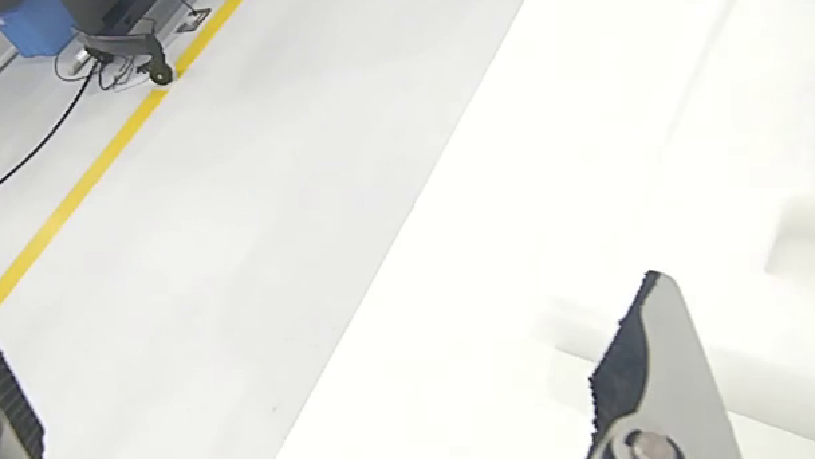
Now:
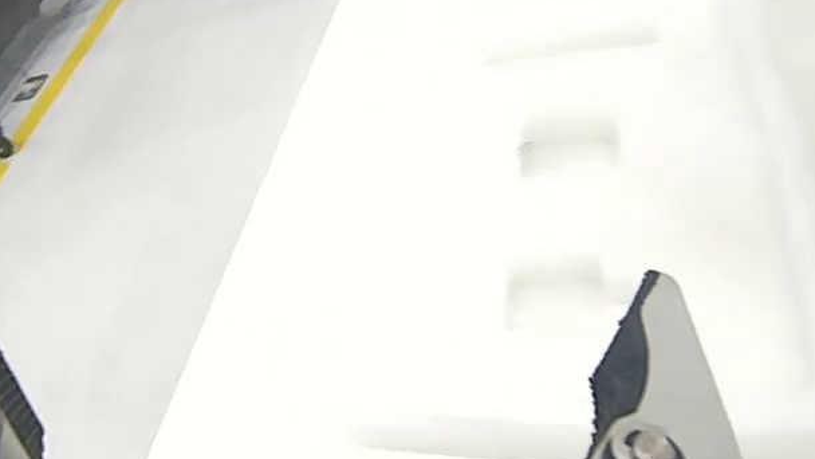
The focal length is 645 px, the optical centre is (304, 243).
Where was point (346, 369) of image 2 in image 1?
[576, 271]
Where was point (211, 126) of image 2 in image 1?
[368, 72]
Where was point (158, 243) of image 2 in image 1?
[304, 180]
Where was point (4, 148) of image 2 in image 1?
[165, 75]
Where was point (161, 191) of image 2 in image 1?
[312, 130]
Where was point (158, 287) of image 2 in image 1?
[300, 222]
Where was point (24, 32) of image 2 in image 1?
out of view
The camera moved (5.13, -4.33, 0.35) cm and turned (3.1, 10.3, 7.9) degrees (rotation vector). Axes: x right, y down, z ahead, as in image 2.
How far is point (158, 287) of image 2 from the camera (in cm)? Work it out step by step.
Match in image 1: (300, 222)
Lens distortion: small
Without the rotation = (300, 222) rotated by (-3.1, -10.3, -7.9) degrees = (183, 266)
Parallax in x = 183 - 158 = 25 px
Pixels from centre = 183 - 304 = -121 px
Depth = (focal length * move right - pixels from centre * move ahead) / parallax = (645 * 5.13 - (-121) * 0.35) / 25 = (3308.85 - (-42.35)) / 25 = 3351.2 / 25 = 134.0 cm
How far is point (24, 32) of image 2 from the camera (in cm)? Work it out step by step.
Match in image 1: out of view, so can't triangulate
Estimated depth ~ 258.1 cm
